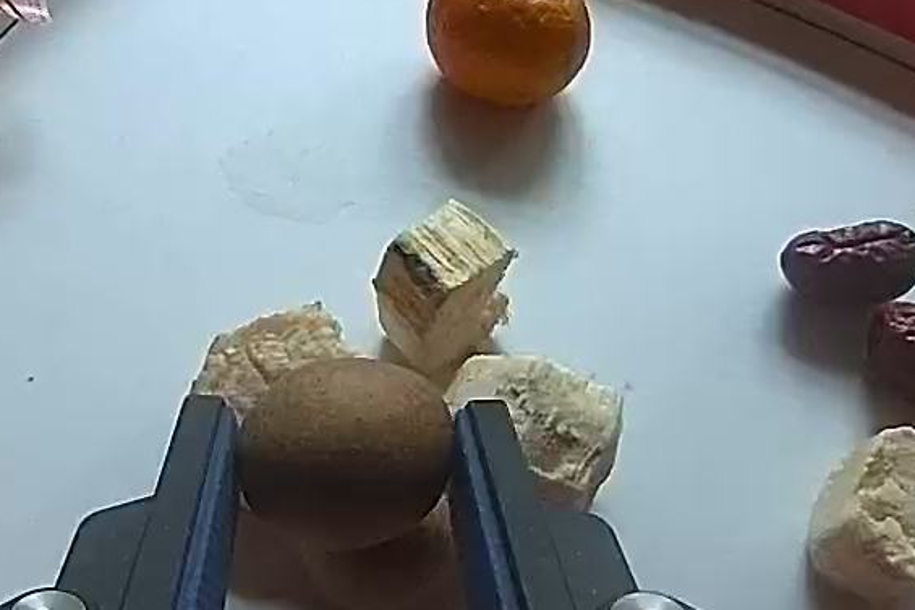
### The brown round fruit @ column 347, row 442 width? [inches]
1.0 inches

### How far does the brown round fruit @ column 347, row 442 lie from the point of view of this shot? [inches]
4.4 inches

